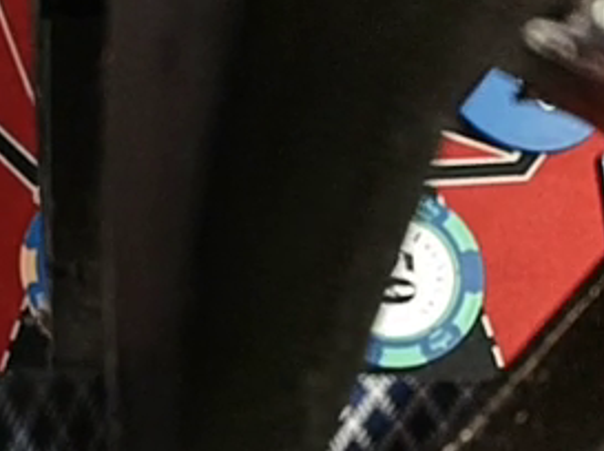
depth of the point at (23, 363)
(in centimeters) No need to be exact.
about 16 centimeters
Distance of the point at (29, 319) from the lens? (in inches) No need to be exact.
about 7 inches
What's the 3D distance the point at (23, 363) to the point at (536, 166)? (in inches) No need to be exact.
about 5 inches
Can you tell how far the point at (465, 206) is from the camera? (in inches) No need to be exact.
about 7 inches
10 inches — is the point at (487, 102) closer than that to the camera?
yes
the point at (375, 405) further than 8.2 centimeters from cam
no
